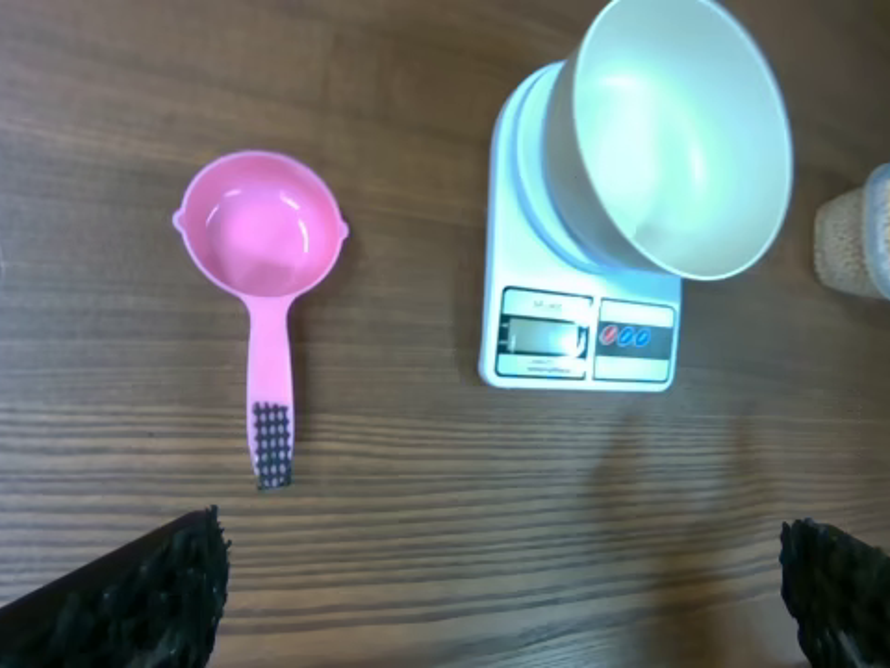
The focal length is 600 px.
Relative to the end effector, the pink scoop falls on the left.
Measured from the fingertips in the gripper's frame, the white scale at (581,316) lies 4.1 centimetres right, 8.9 centimetres down and 28.7 centimetres forward.
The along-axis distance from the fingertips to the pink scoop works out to 23.9 centimetres.
